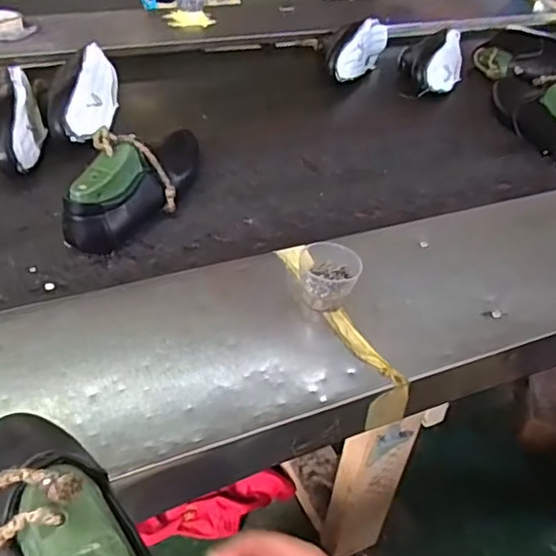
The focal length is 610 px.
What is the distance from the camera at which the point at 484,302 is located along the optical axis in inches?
26.16

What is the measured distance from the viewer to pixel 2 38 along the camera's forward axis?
3.770 feet

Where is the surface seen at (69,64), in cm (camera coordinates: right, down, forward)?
(-35.2, -36.0, 102.9)

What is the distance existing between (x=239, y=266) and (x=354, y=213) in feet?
0.784

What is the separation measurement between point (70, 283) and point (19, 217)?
14.7 centimetres

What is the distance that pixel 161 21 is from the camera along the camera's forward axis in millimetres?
1351

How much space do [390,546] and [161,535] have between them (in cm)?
45.9

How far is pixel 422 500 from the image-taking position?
1229 mm

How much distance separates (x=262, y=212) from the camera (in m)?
0.833

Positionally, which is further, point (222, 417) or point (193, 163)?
point (193, 163)

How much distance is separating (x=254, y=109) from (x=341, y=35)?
0.854ft

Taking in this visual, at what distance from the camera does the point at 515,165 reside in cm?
102.3

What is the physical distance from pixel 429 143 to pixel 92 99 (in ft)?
1.833

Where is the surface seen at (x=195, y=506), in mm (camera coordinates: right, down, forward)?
(-159, 439, 1162)

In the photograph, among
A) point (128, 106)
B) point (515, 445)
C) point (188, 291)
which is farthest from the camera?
point (515, 445)

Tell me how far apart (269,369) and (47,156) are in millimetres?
535

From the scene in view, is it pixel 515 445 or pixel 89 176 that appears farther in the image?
pixel 515 445

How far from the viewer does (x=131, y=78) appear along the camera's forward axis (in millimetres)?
1135

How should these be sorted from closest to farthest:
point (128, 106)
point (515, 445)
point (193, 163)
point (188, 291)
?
point (188, 291) < point (193, 163) < point (128, 106) < point (515, 445)

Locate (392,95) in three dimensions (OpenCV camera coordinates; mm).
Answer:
(220, -350, 1179)

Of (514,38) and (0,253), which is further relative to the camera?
(514,38)

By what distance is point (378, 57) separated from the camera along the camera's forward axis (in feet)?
4.258

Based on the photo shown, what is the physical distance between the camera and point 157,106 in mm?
1052
